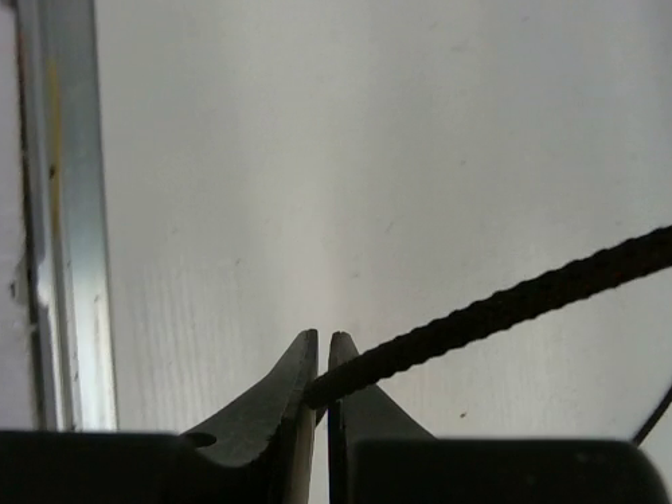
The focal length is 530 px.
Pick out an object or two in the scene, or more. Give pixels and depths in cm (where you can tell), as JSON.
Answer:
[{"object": "aluminium rail", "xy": [58, 226], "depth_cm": 28.9}, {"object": "braided cable", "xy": [562, 278]}]

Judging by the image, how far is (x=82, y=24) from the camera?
0.299 m

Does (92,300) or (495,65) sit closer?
(92,300)

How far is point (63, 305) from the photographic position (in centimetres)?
28.5

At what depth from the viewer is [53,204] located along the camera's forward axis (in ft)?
0.950

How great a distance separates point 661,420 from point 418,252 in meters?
0.174

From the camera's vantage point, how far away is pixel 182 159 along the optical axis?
0.295 metres

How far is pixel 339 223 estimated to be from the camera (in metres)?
0.296

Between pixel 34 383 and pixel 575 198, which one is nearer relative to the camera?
pixel 34 383

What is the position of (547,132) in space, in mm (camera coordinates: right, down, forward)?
(123, -69, 307)

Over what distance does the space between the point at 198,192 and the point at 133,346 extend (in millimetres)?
91

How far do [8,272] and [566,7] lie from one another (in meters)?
0.349

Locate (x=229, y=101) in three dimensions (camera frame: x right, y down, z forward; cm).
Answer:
(-5.9, -8.3, 29.9)

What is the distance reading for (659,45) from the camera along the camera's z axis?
31.5 cm

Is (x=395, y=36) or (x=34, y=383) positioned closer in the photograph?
(x=34, y=383)

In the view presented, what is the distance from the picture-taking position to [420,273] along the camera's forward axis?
0.296 meters

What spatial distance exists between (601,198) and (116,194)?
0.902 feet

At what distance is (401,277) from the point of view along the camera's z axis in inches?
11.61
